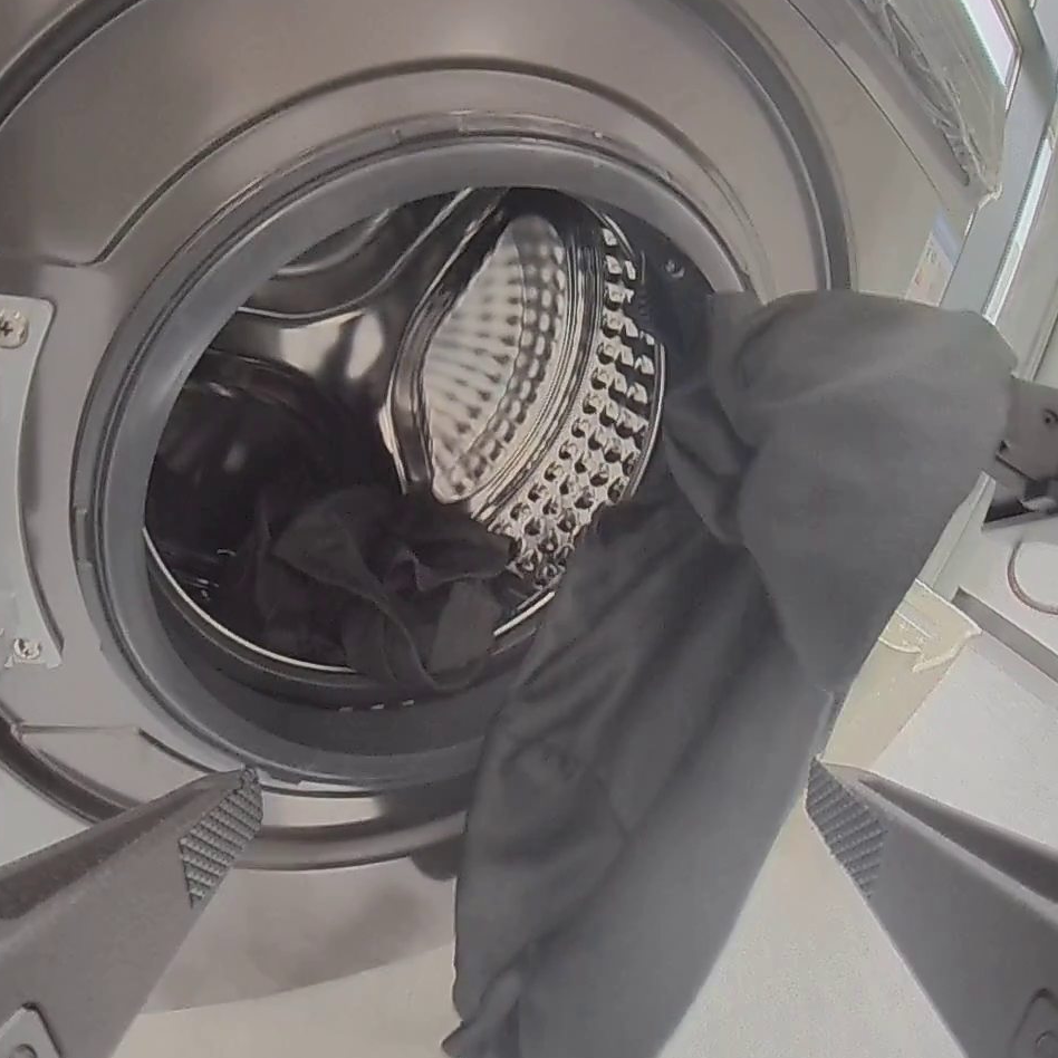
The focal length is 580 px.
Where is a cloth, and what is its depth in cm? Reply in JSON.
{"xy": [362, 577], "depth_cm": 34.9}
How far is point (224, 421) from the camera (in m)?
0.439
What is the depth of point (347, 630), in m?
0.339
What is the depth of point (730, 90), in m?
0.197
